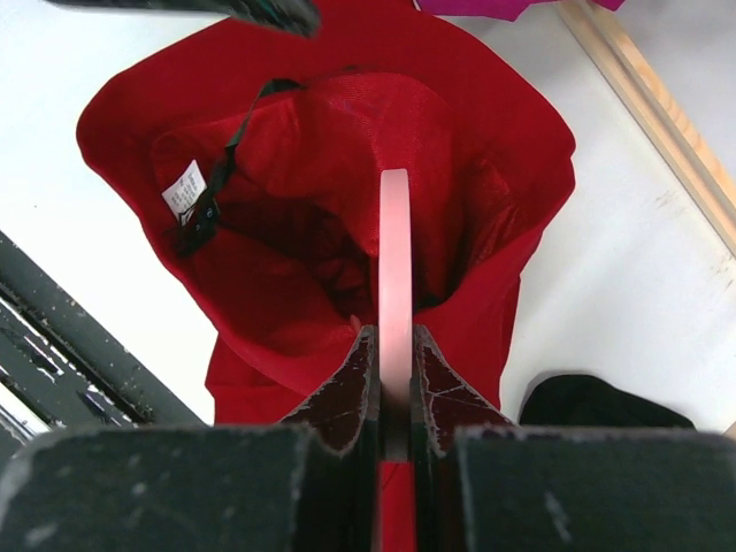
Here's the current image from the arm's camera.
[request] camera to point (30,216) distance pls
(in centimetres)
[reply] Approximately 44 cm.
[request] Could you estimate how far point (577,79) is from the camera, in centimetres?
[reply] Approximately 48 cm.
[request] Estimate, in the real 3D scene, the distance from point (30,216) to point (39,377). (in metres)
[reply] Approximately 0.14 m.
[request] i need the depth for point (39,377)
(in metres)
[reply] Approximately 0.43 m.
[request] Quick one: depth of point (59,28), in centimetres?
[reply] Approximately 44 cm.
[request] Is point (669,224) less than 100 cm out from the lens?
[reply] Yes.
